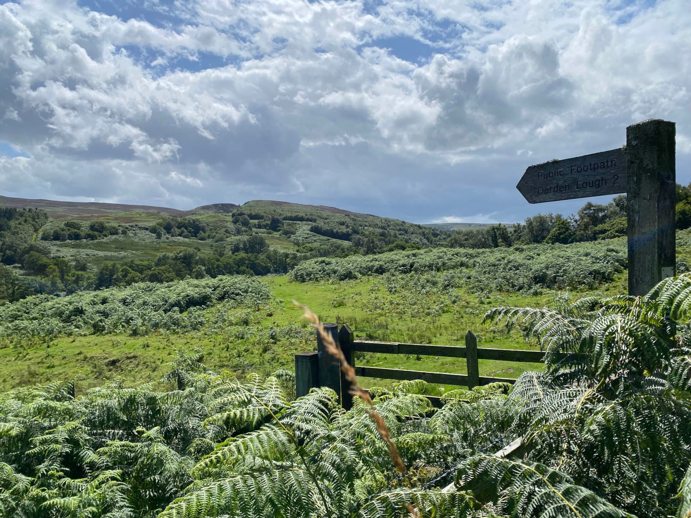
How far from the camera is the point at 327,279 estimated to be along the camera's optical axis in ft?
104

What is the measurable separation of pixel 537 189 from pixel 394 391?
83.5 inches

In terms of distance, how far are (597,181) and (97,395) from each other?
4.97 m

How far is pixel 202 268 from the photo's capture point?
135 feet

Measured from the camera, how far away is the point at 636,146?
123 inches

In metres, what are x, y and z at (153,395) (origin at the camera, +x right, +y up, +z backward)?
(-1.87, -1.33, -4.31)

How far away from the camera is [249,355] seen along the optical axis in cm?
1349

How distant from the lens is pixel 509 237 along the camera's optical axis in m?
61.6

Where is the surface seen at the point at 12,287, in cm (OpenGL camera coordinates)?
(-2095, -180, -2784)

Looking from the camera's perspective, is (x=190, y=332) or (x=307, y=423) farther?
(x=190, y=332)

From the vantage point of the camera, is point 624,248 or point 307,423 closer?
point 307,423

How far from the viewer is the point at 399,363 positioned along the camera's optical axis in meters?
11.0

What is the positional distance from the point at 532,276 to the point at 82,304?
22.2 m

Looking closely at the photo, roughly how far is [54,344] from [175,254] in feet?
112

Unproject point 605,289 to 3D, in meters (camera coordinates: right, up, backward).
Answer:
(10.29, -1.19, -17.50)

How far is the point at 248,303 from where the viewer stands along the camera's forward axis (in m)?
23.1

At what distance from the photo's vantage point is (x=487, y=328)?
1323cm

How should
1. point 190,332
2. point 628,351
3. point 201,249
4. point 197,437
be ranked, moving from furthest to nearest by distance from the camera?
point 201,249
point 190,332
point 197,437
point 628,351

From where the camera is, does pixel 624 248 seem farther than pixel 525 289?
Yes

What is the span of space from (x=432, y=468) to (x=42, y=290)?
1479 inches

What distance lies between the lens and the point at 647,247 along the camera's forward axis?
317cm

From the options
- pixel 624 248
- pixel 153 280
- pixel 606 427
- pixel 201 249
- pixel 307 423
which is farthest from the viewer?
pixel 201 249

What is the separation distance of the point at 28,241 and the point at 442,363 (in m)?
58.6
